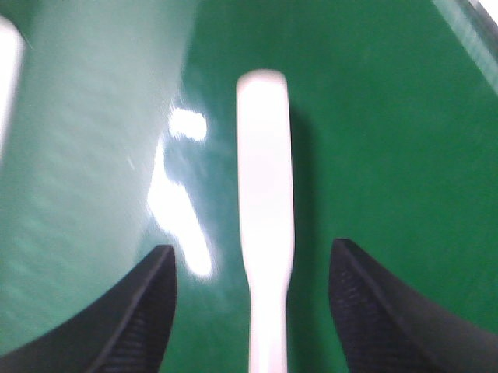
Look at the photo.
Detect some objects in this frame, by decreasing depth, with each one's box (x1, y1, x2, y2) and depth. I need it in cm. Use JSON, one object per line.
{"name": "white object", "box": [0, 16, 24, 160], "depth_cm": 38.4}
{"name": "white object", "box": [237, 70, 294, 373], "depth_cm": 27.9}

